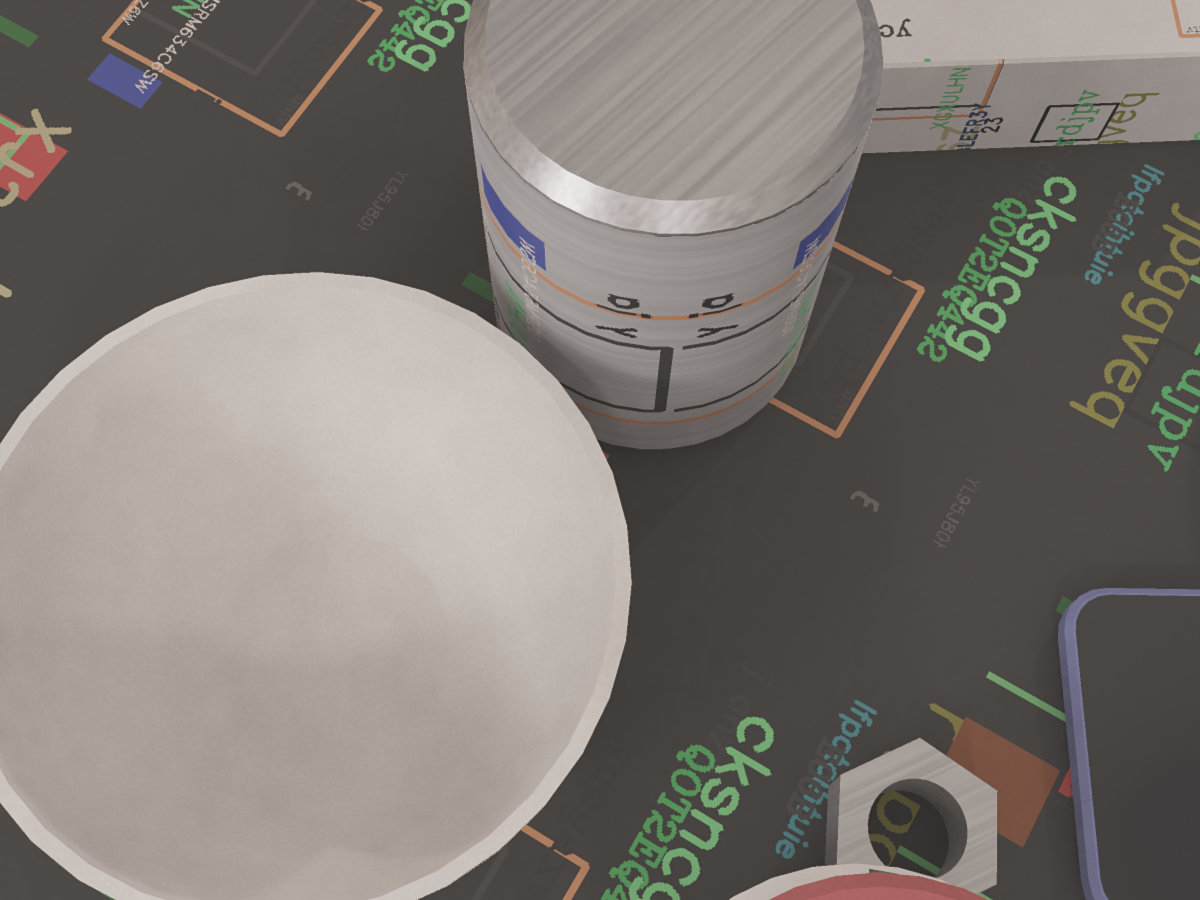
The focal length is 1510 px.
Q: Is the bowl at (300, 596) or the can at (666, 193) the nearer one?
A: the can
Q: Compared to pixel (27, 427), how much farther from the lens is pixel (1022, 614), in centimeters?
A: 4.5 centimetres
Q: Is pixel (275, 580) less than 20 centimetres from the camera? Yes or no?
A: no
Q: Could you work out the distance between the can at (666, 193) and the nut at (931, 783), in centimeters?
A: 13.8 centimetres
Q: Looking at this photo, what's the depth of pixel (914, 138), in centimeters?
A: 37.5 centimetres
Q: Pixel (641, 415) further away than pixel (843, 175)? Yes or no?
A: yes
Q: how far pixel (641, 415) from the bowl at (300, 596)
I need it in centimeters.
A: 8.6 centimetres
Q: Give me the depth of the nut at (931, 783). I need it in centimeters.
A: 31.0 centimetres
